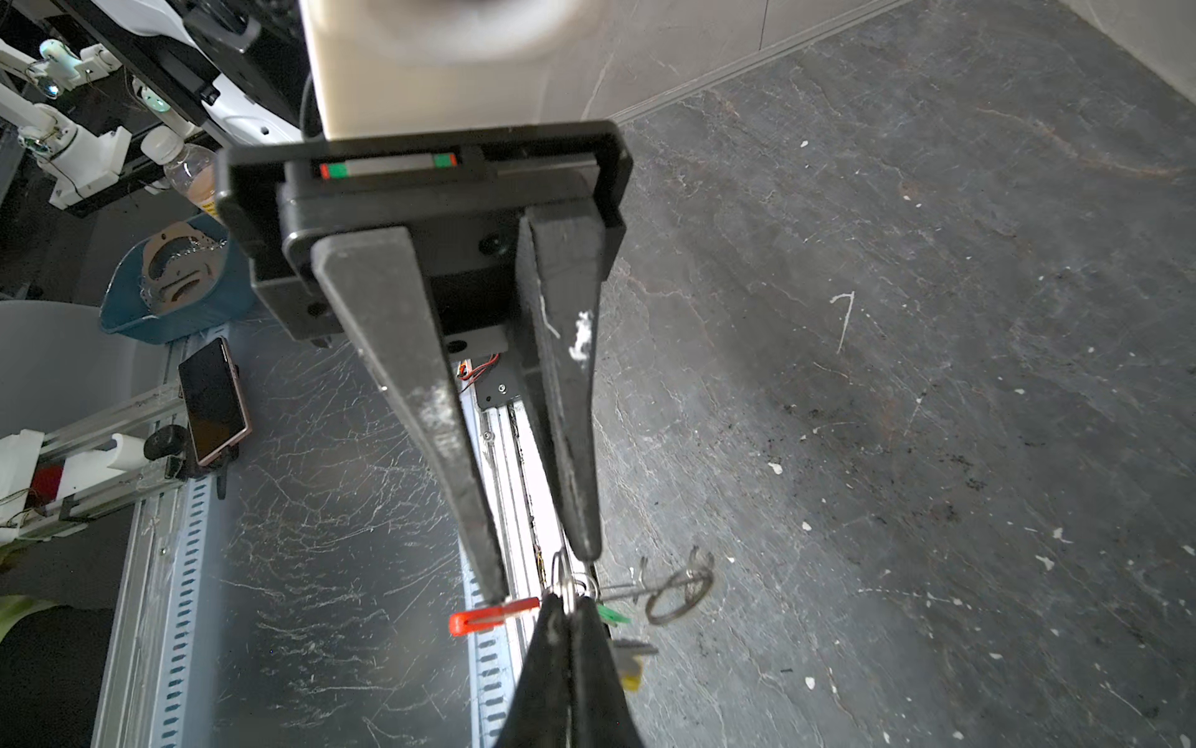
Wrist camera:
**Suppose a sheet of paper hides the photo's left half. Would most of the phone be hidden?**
yes

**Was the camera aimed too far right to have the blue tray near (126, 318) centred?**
yes

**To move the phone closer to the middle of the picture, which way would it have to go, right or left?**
right

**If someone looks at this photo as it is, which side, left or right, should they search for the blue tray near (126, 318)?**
left

